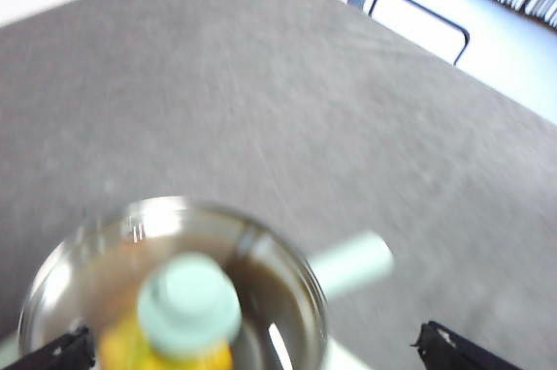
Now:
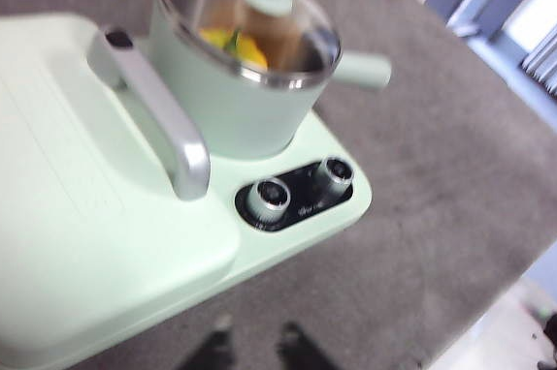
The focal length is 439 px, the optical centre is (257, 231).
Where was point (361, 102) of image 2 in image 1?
[343, 210]
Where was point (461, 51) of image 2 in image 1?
[431, 64]
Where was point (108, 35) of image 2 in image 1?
out of view
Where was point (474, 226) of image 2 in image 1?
[526, 343]
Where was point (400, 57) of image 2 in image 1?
[367, 112]
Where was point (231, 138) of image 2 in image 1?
out of view
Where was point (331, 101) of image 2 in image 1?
[308, 229]
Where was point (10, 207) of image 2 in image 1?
out of view
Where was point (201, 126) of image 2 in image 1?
out of view
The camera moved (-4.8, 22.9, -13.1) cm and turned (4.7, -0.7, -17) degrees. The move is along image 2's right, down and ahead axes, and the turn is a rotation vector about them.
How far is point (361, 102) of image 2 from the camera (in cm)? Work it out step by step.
In image 1: (343, 210)
Lens distortion: small
Without the rotation = (343, 210) rotated by (-4.7, 0.7, 17) degrees = (346, 272)
Parallax in y = 272 - 102 = 170 px
Pixels from centre = 272 - 231 = 41 px
Depth = (focal length * move down - pixels from centre * move ahead) / parallax = (439 * 22.9 - 41 * (-13.1)) / 170 = (10053.1 - (-537.1)) / 170 = 10590.2 / 170 = 62.3 cm
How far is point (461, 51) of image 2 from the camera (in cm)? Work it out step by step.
In image 1: (431, 64)
Lens distortion: small
Without the rotation = (431, 64) rotated by (-4.7, 0.7, 17) degrees = (469, 160)
Parallax in y = 160 - 51 = 109 px
Pixels from centre = 160 - 231 = -71 px
Depth = (focal length * move down - pixels from centre * move ahead) / parallax = (439 * 22.9 - (-71) * (-13.1)) / 109 = (10053.1 - 930.1) / 109 = 9123 / 109 = 83.7 cm
